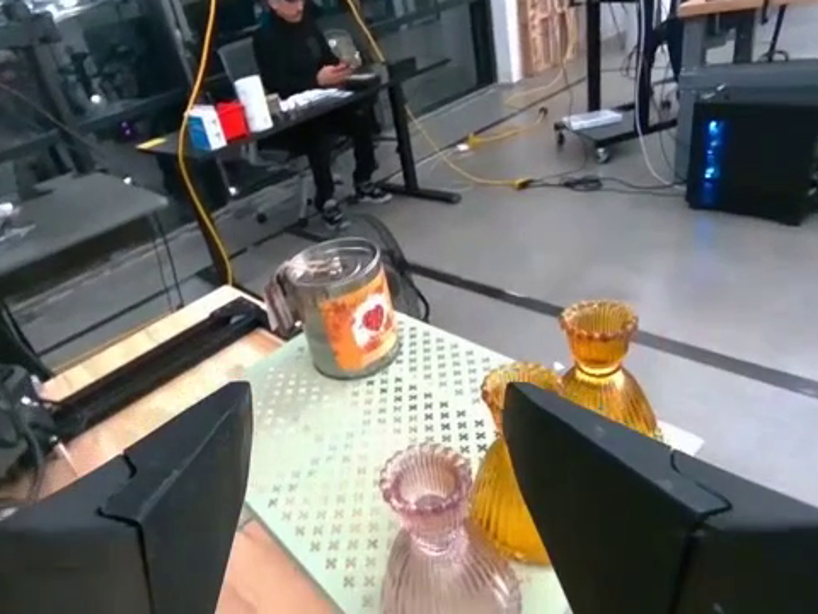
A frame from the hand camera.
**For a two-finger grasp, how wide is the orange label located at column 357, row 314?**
Maybe 2.2 inches.

